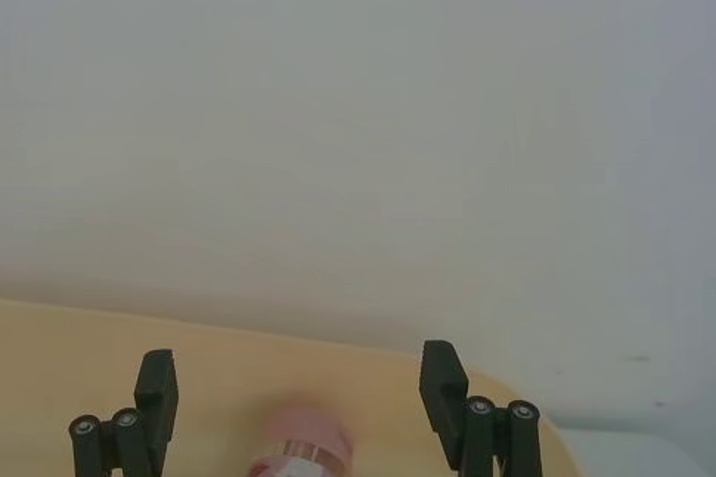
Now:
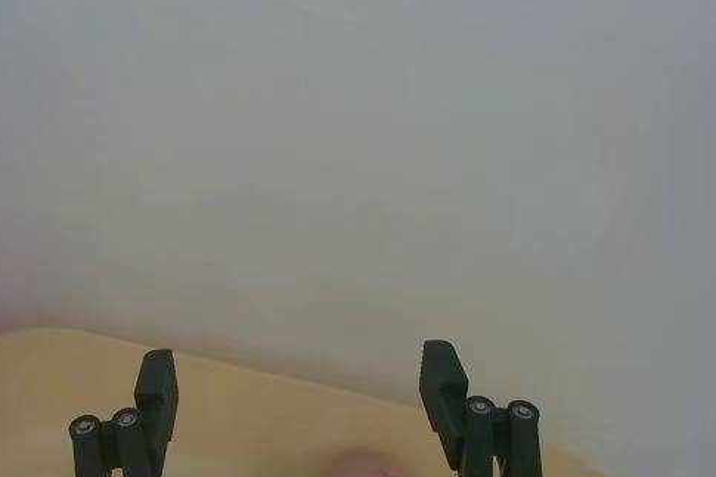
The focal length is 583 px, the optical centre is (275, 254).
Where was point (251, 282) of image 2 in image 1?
[115, 207]
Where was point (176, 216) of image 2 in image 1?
[7, 127]
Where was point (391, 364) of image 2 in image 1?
[288, 290]
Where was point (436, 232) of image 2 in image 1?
[331, 132]
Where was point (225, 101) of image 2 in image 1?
out of view
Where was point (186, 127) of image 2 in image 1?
[2, 4]
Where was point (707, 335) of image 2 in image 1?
[616, 233]
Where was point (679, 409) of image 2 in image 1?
[584, 311]
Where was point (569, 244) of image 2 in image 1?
[480, 139]
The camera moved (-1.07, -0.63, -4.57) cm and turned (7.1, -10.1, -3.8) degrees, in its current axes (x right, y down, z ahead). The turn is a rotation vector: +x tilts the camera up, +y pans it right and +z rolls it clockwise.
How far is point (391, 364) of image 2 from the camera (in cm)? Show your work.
Match in image 1: (288, 290)
Lens distortion: small
With the camera's turn undone = (288, 290) rotated by (-7.1, 10.1, 3.8) degrees = (388, 369)
Shift in y = 369 − 364 = 5 px, too small to triangulate
Depth by eye ≈ 30.3 cm
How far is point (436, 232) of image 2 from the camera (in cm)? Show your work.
Match in image 1: (331, 132)
Lens distortion: small
With the camera's turn undone = (331, 132) rotated by (-7.1, 10.1, 3.8) degrees = (442, 211)
Shift in y = 211 − 232 = -21 px
Pixels from centre = 211 − 254 = -43 px
Depth = (focal length × move down − pixels from centre × move ahead) ÷ shift = (583 × (-0.63) − (-43) × (-4.57)) ÷ (-21) = (-367.29 − 196.51) ÷ (-21) = -563.8 ÷ (-21) = 26.8 cm
